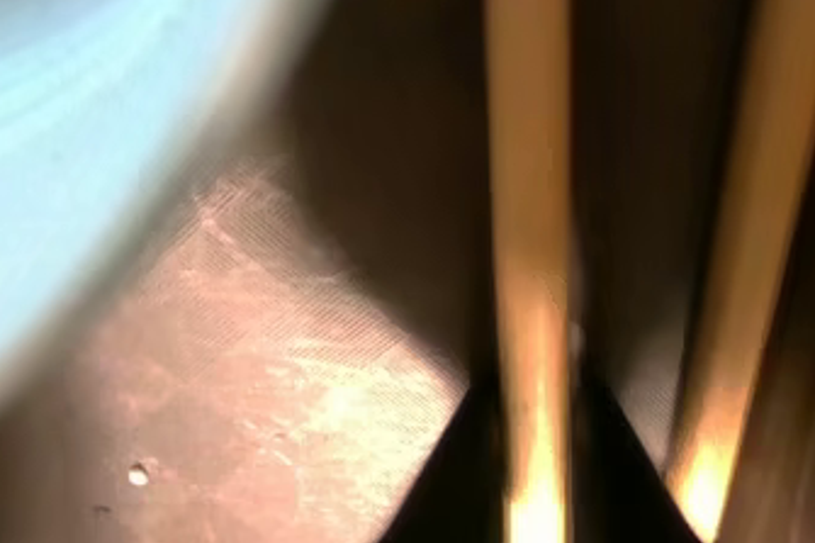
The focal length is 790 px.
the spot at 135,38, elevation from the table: 0 mm.
